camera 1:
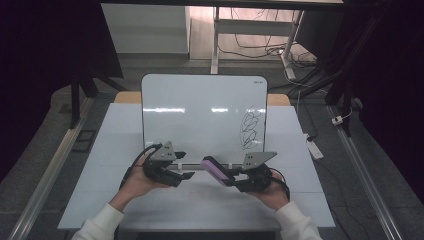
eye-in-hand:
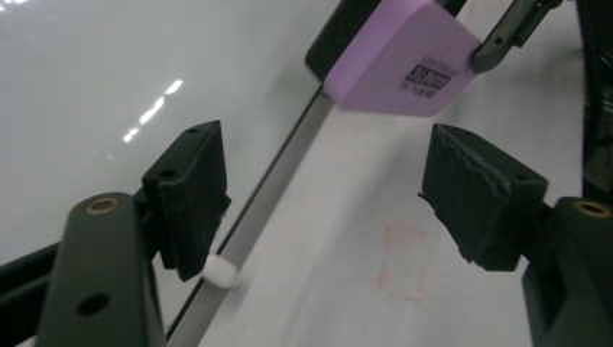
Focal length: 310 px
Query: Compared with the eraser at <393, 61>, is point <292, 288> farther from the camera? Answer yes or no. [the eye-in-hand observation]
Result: yes
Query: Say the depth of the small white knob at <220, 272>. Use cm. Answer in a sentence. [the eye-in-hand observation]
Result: Measured from the camera, the small white knob at <220, 272> is 16.4 centimeters away.
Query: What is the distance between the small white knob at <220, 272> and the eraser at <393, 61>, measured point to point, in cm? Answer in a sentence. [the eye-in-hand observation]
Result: The eraser at <393, 61> lies at a distance from the small white knob at <220, 272> of about 13.2 centimeters.
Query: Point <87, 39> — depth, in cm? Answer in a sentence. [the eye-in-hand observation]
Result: In camera coordinates, point <87, 39> has a depth of 13.2 centimeters.
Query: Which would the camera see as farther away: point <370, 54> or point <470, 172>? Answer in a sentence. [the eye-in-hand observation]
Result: Of the two, point <370, 54> and point <470, 172>, the farther is point <370, 54>.
